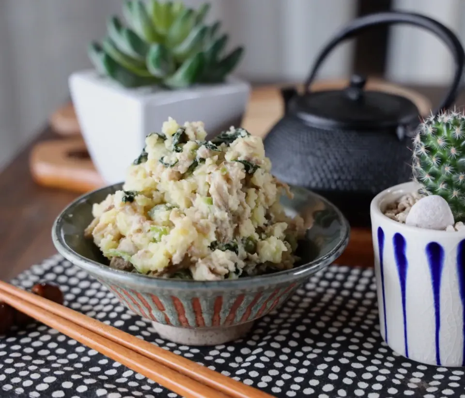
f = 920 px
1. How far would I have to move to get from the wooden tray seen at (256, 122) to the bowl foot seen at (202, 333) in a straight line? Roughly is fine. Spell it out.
thirty centimetres
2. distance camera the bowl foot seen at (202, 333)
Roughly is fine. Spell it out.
forty-six centimetres
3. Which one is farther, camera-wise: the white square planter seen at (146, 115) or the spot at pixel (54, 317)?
the white square planter seen at (146, 115)
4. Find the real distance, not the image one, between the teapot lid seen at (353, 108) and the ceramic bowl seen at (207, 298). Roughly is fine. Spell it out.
eighteen centimetres
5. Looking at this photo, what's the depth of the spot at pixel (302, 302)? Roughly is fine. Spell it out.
fifty centimetres
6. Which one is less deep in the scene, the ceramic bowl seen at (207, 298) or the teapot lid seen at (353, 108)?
the ceramic bowl
